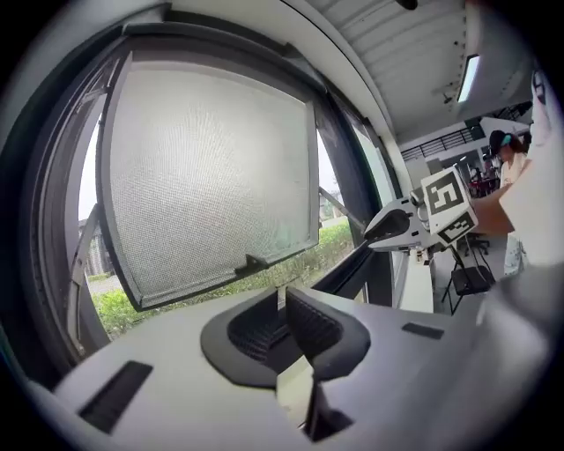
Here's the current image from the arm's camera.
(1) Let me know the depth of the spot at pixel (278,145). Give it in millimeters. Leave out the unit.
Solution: 512
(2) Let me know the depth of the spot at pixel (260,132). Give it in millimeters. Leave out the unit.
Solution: 446
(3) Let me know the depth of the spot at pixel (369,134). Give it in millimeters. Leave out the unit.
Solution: 1604
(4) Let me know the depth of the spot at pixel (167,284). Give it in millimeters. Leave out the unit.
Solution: 321
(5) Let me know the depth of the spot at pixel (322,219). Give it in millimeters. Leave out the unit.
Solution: 687
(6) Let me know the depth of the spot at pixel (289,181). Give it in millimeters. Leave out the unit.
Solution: 577
